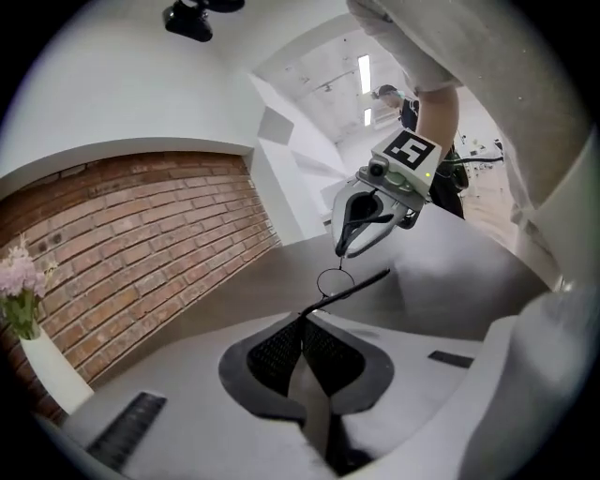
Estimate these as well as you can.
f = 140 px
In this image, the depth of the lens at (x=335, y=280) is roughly 25.2 cm.
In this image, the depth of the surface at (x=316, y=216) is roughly 121.5 cm.
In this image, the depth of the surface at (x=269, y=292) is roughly 31.6 cm.
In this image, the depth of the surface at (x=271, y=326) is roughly 8.1 cm.
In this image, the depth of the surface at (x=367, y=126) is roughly 344.1 cm.
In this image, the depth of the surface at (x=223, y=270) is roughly 62.8 cm.
